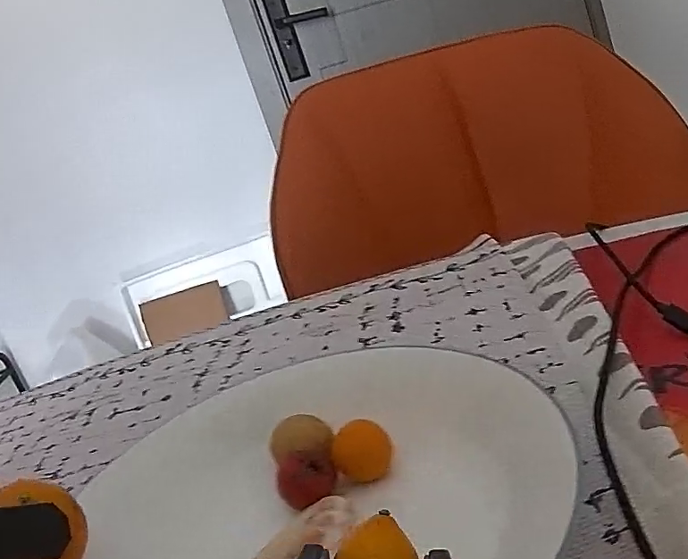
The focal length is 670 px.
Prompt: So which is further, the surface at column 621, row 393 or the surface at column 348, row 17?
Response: surface at column 348, row 17

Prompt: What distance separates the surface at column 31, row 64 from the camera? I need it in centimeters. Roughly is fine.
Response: 165

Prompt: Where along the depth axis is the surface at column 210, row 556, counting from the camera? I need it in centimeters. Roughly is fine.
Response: 25

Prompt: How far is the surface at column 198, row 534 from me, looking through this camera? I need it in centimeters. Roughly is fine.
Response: 26

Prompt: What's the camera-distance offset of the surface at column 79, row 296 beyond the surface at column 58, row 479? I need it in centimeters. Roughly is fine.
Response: 150

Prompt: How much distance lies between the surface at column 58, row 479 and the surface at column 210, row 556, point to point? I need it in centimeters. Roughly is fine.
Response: 17

